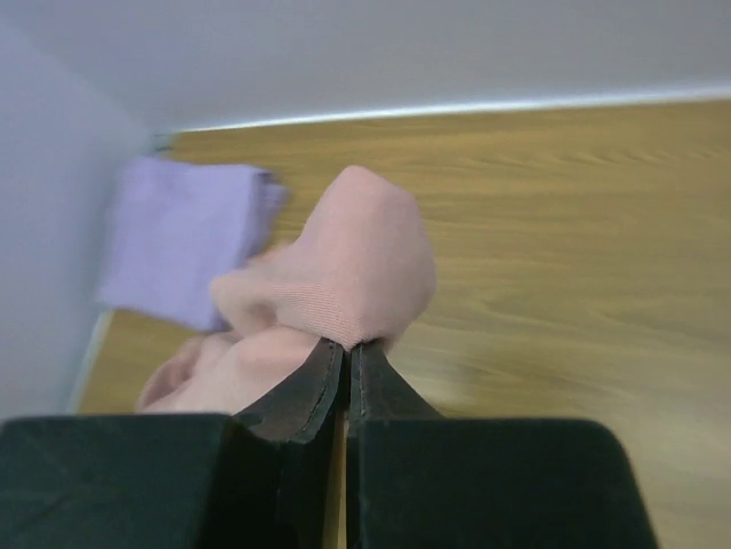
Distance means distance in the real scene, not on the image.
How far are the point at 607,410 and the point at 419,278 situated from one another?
32.1cm

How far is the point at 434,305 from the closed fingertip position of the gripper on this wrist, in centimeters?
33.6

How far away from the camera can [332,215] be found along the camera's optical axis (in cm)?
14.7

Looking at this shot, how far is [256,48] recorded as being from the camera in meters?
0.529

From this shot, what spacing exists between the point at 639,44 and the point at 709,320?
0.261 meters

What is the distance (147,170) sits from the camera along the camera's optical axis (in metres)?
0.674

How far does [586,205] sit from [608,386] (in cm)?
17.8

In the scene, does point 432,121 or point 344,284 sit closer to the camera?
point 344,284

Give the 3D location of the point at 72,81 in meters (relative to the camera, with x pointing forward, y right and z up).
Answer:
(0.652, -0.432, 0.286)

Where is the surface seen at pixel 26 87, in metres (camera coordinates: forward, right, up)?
(0.602, -0.460, 0.256)

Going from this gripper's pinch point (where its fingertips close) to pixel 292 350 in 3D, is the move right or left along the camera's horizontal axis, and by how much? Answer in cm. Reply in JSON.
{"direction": "left", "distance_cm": 2.0}

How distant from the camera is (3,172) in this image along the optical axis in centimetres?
58.4

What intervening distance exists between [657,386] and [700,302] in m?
0.083

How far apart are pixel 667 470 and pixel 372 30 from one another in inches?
19.20

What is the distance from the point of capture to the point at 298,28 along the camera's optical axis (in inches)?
19.05

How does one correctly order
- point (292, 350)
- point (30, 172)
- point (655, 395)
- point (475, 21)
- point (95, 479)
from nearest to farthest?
point (95, 479) < point (292, 350) < point (655, 395) < point (475, 21) < point (30, 172)

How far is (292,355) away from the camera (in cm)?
15.1

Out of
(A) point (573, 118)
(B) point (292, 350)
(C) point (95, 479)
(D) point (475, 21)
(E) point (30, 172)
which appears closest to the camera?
(C) point (95, 479)

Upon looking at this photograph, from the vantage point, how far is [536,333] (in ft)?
1.412

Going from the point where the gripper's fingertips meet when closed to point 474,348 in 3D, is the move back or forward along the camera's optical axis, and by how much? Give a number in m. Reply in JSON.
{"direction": "forward", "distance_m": 0.298}

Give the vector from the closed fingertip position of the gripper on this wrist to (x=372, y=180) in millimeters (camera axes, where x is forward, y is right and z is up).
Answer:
(4, 7, 52)

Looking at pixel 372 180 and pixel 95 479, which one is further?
pixel 372 180

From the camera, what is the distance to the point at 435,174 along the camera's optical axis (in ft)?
1.730

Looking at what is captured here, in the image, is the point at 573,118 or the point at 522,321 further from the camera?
the point at 573,118

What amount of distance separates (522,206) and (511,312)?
0.116 m

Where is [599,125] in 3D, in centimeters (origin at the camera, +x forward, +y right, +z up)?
(47.3, 24.4, 16.1)

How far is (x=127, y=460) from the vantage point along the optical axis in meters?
0.032
